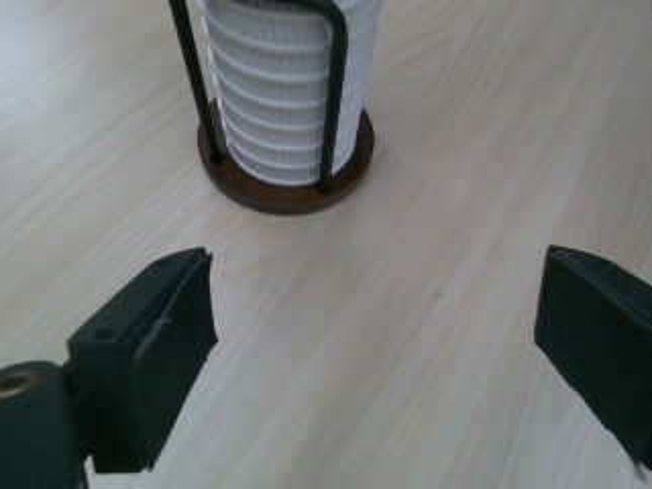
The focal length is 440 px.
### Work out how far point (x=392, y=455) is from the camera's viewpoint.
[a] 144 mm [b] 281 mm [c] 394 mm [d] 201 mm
d

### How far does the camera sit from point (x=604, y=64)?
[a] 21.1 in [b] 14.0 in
b

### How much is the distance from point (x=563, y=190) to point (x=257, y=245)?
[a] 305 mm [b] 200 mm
b

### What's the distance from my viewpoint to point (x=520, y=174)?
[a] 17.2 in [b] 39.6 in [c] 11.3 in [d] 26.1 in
c

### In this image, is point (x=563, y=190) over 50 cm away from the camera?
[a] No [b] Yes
a

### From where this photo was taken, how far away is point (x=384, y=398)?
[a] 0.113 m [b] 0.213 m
b

